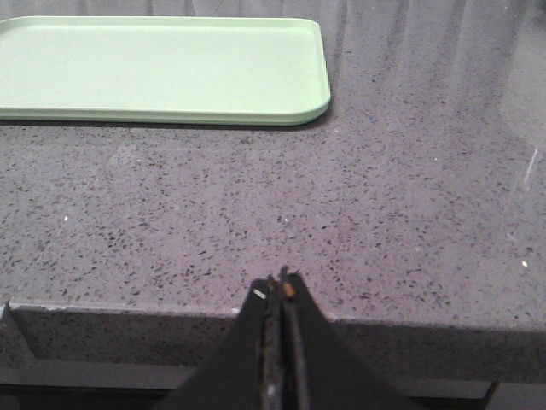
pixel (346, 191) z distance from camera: 239mm
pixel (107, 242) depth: 206mm
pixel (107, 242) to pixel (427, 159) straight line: 195mm
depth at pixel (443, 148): 278mm
